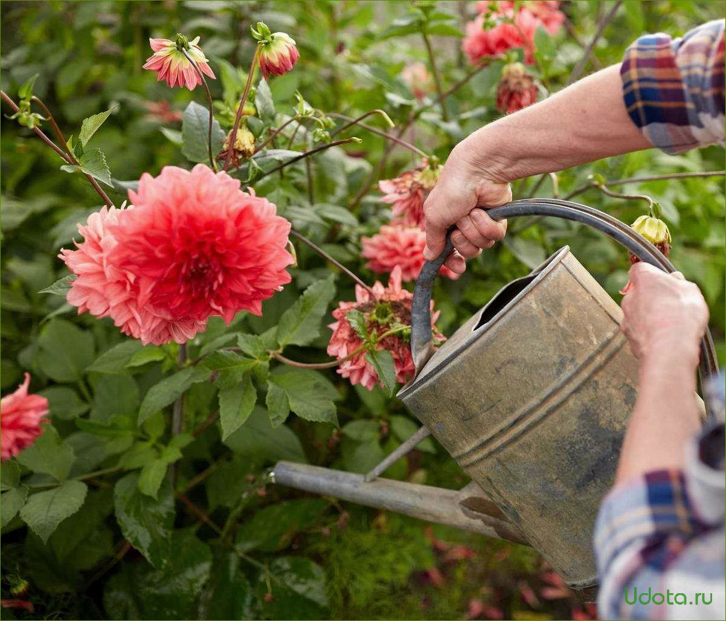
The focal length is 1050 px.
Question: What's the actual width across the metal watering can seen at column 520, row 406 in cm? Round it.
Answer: Just about 22 cm.

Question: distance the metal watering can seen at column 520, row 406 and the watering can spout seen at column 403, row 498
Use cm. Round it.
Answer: Roughly 24 cm in a straight line.

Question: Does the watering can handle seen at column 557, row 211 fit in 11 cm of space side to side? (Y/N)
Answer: N.

